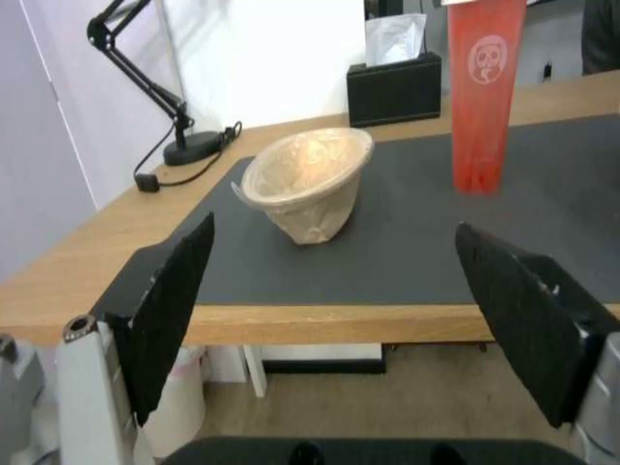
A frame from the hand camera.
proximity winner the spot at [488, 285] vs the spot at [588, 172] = The spot at [488, 285]
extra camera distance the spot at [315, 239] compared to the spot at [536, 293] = 0.278 metres
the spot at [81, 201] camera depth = 0.999 metres
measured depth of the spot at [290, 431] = 1.119 metres
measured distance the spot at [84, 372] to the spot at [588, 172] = 0.513 metres
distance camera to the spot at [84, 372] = 0.067 metres
